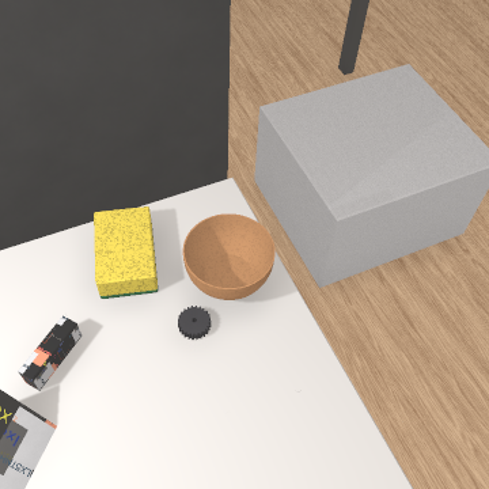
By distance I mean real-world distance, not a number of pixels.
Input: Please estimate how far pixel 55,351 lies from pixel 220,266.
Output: 23.3 centimeters
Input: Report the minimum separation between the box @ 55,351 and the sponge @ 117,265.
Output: 5.4 centimeters
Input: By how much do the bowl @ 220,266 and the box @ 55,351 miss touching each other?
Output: 14.3 centimeters
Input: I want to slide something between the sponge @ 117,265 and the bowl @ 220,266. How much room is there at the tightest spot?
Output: 3.7 centimeters
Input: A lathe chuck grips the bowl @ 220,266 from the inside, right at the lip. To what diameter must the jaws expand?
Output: 11.0 centimeters
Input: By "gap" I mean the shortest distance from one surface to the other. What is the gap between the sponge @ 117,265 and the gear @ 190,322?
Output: 4.8 centimeters
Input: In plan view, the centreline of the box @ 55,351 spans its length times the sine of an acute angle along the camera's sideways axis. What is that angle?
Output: 25°
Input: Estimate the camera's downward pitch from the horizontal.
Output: 54°
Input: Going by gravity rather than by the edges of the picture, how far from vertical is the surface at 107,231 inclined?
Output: 90°
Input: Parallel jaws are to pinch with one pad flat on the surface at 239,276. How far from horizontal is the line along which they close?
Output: 90°
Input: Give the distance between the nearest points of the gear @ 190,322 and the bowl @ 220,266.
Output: 1.7 centimeters
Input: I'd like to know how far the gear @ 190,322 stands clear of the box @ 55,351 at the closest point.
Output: 11.7 centimeters
